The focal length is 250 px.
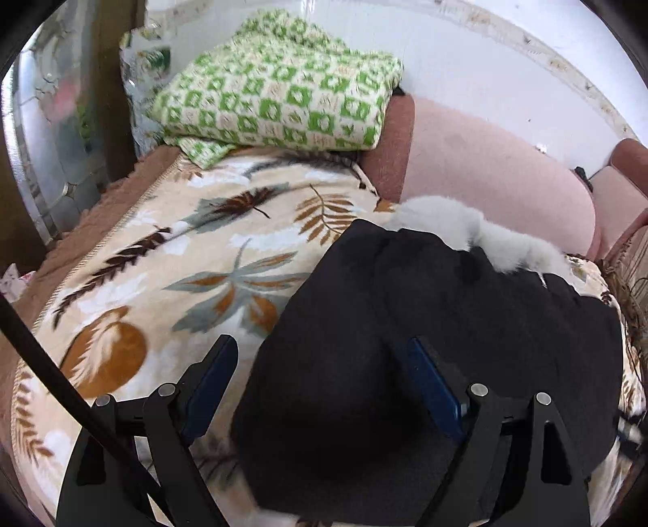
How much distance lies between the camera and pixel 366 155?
478 millimetres

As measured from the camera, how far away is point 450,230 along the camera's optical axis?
0.275 metres

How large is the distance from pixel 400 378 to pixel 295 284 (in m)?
0.185

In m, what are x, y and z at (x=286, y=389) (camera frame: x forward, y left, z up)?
(0.124, 0.019, -0.064)

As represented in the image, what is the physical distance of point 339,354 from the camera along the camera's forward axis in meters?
0.133

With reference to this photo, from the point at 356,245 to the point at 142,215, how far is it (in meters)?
0.376

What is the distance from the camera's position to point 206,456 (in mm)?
142

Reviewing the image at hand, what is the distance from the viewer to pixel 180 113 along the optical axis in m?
0.379

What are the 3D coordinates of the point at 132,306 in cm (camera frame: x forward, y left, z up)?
(20.7, 20.1, -3.8)

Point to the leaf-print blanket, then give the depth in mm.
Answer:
(170,259), 283 mm

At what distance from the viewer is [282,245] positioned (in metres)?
0.325

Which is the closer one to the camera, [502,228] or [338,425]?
[338,425]

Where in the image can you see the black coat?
(479, 331)

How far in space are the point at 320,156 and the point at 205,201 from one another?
24.8 centimetres

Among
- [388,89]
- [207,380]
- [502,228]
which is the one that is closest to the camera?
[207,380]

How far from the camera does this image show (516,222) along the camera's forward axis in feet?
1.429

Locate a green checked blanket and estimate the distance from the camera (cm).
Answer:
(275,97), 34.2 cm

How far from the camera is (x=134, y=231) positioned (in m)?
0.313

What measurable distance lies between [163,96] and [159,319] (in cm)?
51.1

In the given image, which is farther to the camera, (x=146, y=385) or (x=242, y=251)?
(x=242, y=251)
